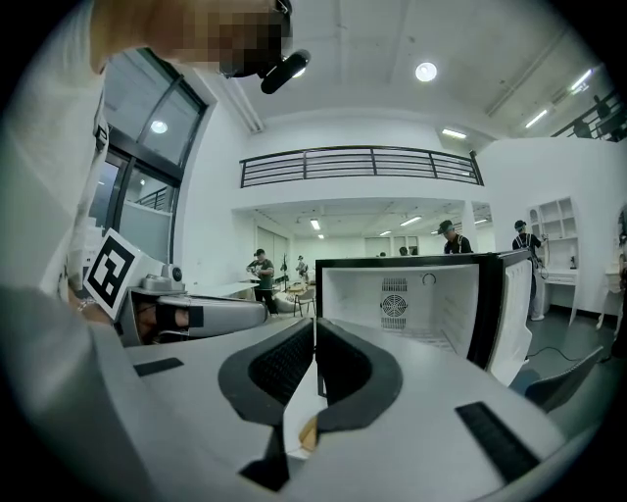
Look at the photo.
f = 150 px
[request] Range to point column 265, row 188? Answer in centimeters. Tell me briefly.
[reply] Looks like 299 cm.
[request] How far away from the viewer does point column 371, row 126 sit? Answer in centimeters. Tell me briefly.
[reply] 284 cm, roughly.
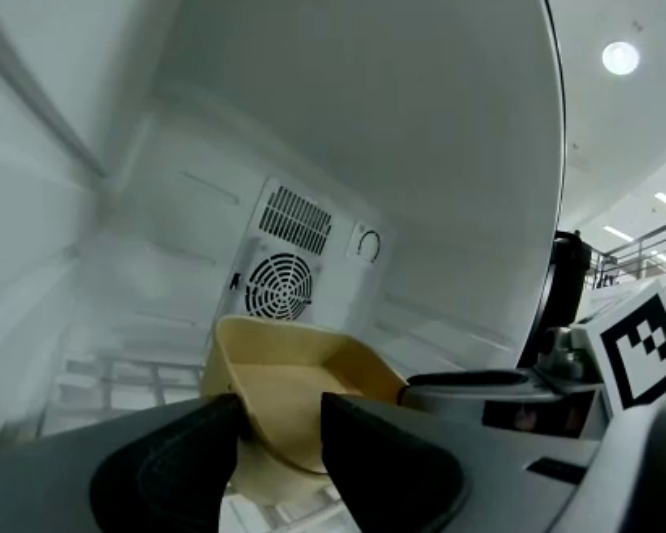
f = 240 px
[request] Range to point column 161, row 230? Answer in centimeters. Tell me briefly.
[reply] Looks like 16 cm.
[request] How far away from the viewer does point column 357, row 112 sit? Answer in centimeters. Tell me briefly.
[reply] 15 cm, roughly.
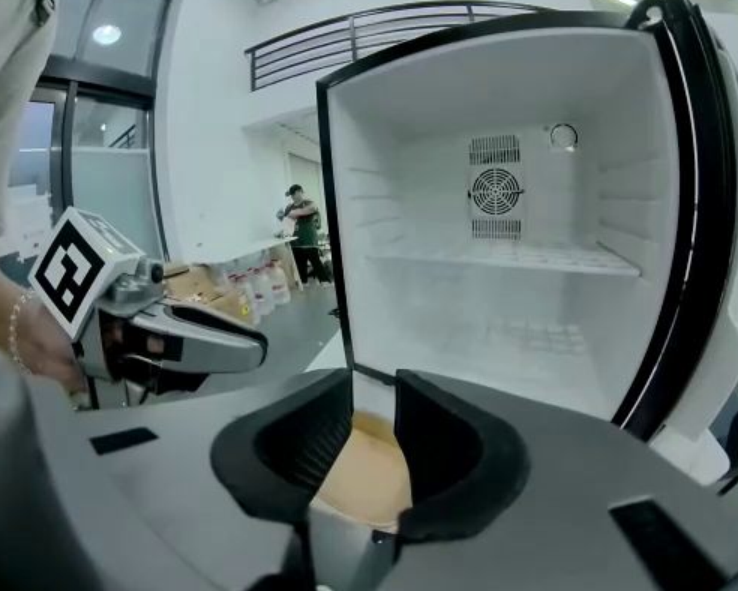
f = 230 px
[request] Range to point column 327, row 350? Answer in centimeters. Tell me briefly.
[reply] Looks like 50 cm.
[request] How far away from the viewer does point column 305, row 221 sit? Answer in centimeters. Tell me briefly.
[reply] 314 cm, roughly.
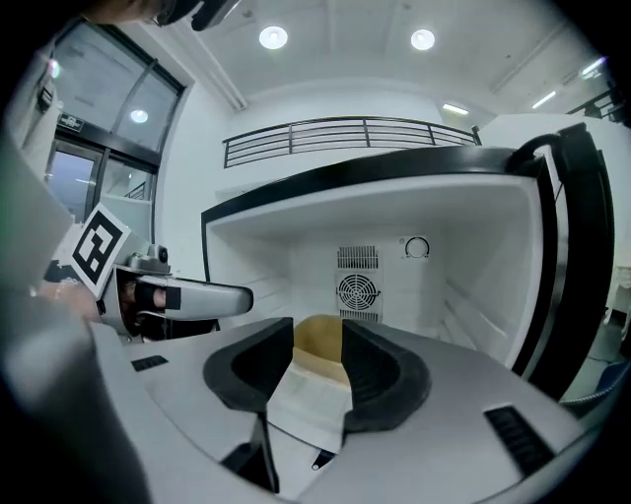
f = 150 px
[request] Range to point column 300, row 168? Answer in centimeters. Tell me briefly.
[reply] Looks like 250 cm.
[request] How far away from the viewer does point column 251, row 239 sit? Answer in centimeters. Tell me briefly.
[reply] 28 cm, roughly.
